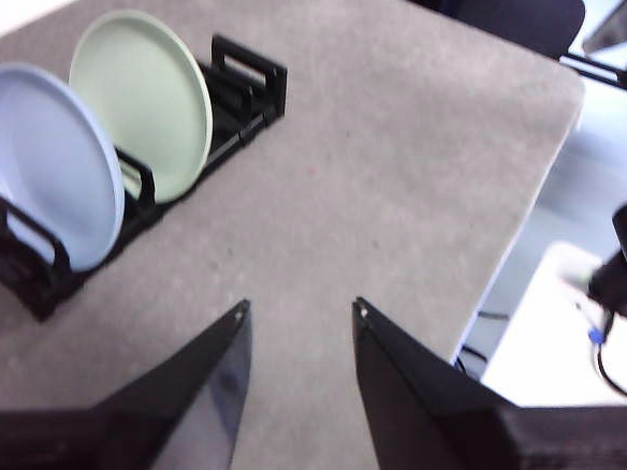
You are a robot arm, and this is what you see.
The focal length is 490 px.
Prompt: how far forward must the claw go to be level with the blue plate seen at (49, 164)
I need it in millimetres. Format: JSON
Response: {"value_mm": 350}

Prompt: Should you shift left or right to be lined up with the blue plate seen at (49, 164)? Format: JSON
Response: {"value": "left"}

